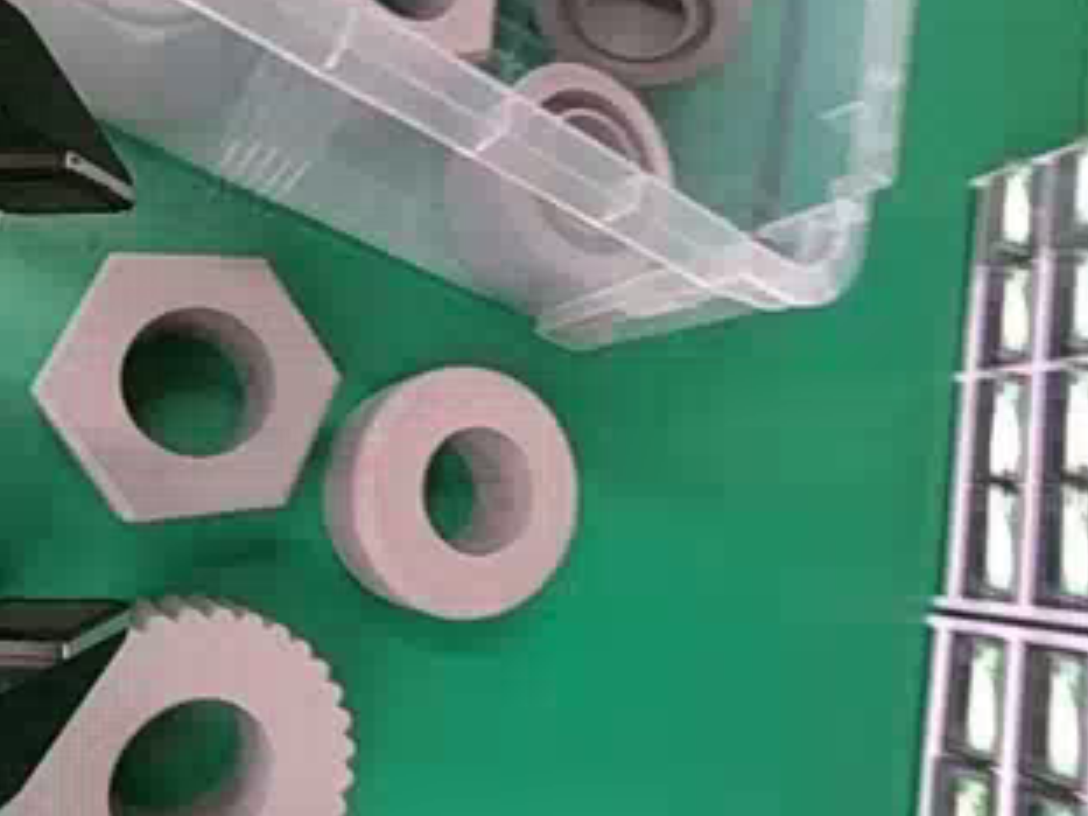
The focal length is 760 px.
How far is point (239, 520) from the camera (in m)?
0.298
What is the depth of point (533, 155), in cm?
21.5
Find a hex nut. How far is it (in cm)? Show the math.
Position in the image: (215, 299)
Edge pixels: (36, 388), (334, 388)
Size in pixels = 334 - 36 = 298 px
Physical size ≈ 9.4 cm
Distance from the camera = focal length · physical size / size in pixels = 760 · 9.4 / 298 = 24.0 cm
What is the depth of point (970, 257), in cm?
56.2
